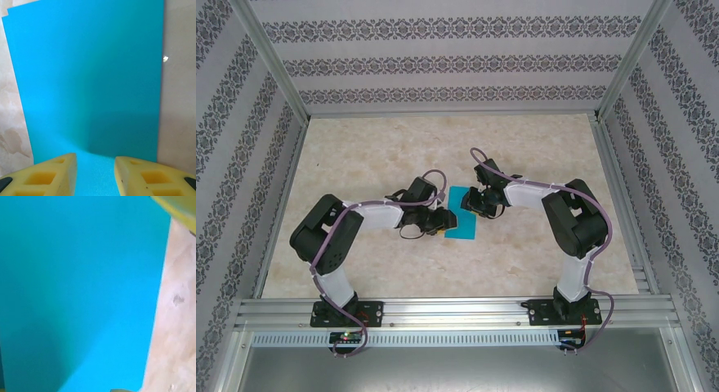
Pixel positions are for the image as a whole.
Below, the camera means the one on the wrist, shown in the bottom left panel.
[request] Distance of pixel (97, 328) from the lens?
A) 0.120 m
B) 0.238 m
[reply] A
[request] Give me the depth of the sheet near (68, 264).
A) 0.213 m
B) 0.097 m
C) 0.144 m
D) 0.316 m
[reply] B
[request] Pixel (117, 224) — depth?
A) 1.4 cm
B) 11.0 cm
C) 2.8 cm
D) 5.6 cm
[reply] B
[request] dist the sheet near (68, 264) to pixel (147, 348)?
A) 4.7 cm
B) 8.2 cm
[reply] B
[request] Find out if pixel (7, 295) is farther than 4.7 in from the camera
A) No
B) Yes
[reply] A
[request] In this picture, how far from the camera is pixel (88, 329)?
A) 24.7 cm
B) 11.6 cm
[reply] B
